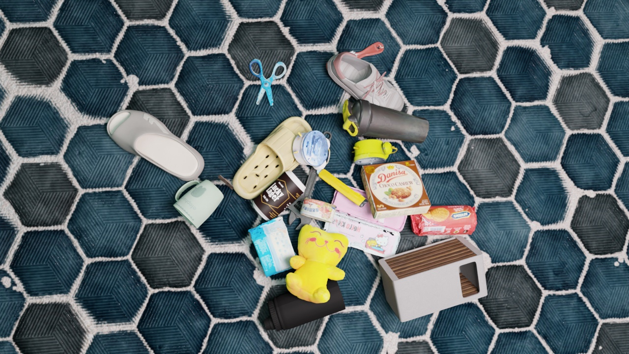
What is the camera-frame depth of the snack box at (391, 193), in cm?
115.2
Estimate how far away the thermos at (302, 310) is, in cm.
111.9
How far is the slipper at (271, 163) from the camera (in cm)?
115.1
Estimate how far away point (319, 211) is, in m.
1.105
